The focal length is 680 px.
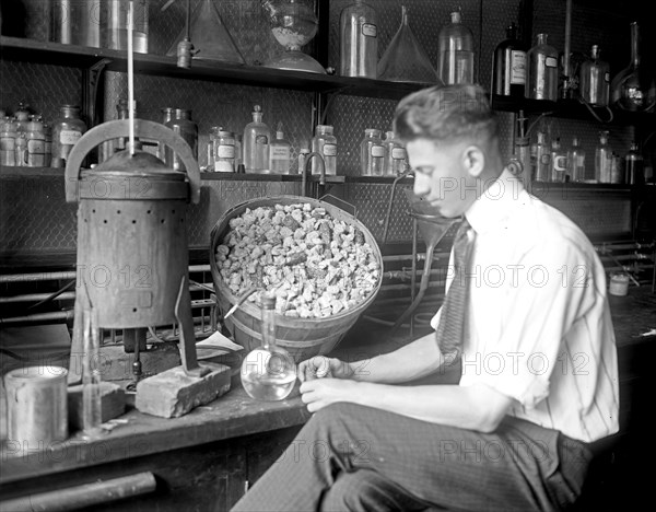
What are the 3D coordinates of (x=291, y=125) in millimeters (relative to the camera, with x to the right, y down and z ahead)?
(-146, -520, 2707)

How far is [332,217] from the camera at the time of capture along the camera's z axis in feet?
6.92

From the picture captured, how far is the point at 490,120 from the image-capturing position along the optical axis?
1395mm

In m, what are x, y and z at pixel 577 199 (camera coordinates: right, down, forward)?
(1.27, -0.29, 3.47)

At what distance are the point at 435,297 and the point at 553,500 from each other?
1509 millimetres

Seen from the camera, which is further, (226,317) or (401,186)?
(401,186)

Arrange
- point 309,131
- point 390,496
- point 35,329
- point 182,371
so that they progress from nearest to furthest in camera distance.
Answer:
point 390,496 < point 182,371 < point 35,329 < point 309,131

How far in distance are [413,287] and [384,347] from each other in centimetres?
34

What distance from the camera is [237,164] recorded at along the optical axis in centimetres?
241

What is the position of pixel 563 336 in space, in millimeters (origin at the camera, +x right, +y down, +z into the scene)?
(472, 161, 1362)

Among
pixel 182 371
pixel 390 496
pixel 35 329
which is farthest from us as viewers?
pixel 35 329

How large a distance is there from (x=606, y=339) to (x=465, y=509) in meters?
0.47

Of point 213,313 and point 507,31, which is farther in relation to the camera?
point 507,31

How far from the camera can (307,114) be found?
2.74 m

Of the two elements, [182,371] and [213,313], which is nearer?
[182,371]

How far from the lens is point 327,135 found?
265cm

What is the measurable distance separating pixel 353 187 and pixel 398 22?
2.39 feet

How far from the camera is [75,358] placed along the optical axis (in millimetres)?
1663

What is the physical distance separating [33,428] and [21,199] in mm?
1104

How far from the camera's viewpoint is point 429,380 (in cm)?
185

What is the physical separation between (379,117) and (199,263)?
1.03 m

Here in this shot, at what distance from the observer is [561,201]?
338 centimetres

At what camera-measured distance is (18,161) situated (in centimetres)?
205
